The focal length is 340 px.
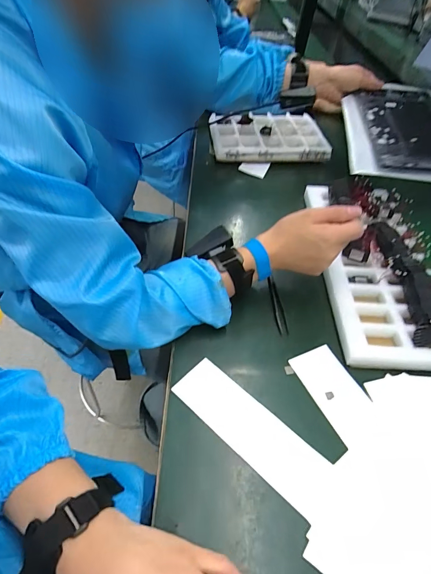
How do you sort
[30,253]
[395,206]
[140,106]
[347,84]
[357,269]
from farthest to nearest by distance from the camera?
1. [140,106]
2. [347,84]
3. [395,206]
4. [357,269]
5. [30,253]

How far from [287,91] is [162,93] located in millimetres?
388

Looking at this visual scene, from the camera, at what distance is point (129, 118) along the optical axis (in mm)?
1004

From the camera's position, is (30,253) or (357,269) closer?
(30,253)

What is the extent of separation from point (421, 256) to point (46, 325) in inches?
24.61

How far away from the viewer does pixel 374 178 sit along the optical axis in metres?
0.60

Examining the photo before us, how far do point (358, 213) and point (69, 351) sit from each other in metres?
0.55

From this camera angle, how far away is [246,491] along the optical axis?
32.4 cm

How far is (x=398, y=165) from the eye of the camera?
601 millimetres

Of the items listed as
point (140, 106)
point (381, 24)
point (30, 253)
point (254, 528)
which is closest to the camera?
point (254, 528)

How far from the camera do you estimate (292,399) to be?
0.39m

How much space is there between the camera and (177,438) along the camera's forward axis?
1.153 feet

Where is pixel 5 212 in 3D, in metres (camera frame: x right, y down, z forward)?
(-0.198, -0.071, 0.322)

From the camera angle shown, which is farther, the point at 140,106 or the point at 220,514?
the point at 140,106

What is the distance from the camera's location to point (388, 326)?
0.44 metres

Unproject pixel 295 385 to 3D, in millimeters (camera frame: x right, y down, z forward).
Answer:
(95, 118, 405)

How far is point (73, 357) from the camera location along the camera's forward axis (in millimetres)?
617

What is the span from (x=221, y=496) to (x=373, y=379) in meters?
0.23

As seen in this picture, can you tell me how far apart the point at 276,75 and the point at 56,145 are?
512 millimetres

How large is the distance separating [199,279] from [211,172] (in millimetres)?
426

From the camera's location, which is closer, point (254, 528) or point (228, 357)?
point (254, 528)

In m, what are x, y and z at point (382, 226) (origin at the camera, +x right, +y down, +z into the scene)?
(0.268, -0.097, 0.546)

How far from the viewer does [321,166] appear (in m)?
0.75
